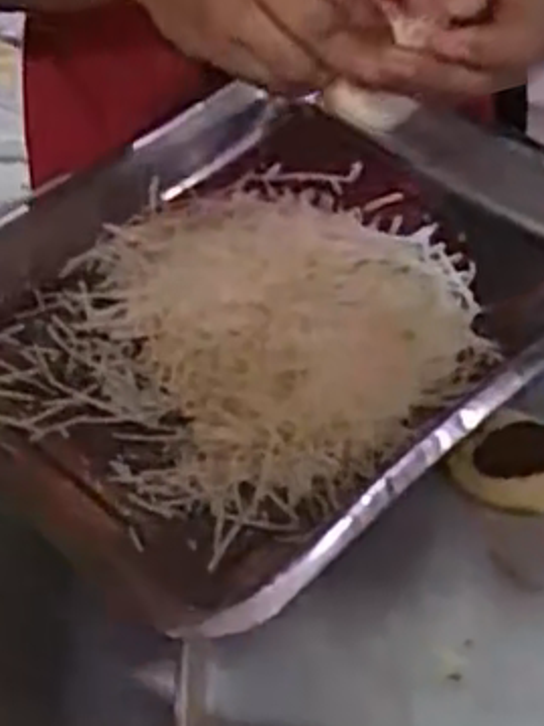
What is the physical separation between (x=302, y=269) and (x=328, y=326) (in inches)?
1.86

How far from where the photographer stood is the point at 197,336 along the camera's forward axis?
581 mm

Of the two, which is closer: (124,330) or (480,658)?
(480,658)

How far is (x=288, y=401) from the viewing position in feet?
1.73

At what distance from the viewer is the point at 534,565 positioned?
20.76 inches

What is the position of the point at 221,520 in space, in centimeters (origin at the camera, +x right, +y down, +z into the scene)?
(-2.2, 6.8, 50.6)

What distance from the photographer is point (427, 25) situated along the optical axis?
0.47 meters

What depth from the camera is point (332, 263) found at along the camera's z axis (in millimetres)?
602

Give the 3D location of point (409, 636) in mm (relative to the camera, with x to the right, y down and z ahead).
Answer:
(58, 116, 503)

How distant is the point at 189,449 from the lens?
531 millimetres

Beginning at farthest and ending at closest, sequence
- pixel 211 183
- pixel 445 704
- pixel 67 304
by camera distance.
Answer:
1. pixel 211 183
2. pixel 67 304
3. pixel 445 704

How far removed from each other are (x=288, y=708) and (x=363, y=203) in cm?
28.8

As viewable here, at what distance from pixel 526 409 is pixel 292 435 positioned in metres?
0.12

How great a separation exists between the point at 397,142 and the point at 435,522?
0.25m

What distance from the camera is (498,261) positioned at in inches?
24.46

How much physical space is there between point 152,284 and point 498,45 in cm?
20.5

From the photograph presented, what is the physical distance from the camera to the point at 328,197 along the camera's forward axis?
0.65m

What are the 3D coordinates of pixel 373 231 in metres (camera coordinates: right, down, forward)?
(0.052, -0.069, 0.631)

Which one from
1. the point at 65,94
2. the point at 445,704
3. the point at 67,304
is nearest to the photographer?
the point at 445,704

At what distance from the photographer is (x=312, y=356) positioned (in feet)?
1.77

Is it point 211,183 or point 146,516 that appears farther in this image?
point 211,183

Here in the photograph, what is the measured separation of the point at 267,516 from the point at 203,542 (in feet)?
0.11

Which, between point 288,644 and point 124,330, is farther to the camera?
point 124,330
